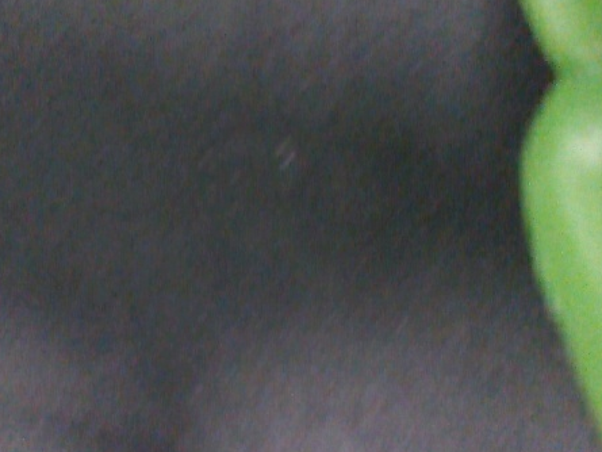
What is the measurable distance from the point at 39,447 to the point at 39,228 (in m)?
0.038

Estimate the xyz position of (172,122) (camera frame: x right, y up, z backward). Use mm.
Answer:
(-22, 18, -139)

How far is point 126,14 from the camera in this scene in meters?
0.139

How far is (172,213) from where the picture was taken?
139 mm

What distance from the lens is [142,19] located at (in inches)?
5.49

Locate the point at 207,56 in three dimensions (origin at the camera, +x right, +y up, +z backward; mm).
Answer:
(-16, 29, -140)

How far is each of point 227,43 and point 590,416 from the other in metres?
0.088

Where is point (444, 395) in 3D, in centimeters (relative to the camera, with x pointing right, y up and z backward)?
(2.4, -2.9, -14.0)

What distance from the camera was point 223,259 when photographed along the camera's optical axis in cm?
14.0

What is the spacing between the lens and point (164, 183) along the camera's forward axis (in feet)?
0.457

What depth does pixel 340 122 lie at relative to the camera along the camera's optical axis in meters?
0.140

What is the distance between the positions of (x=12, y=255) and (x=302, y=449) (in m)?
0.059

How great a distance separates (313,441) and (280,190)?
0.142 ft

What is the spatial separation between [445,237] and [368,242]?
13 millimetres

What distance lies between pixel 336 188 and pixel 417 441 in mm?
45

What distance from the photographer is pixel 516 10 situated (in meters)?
0.141

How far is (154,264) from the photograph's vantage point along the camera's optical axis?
0.457 ft

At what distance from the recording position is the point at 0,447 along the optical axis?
14.0 centimetres
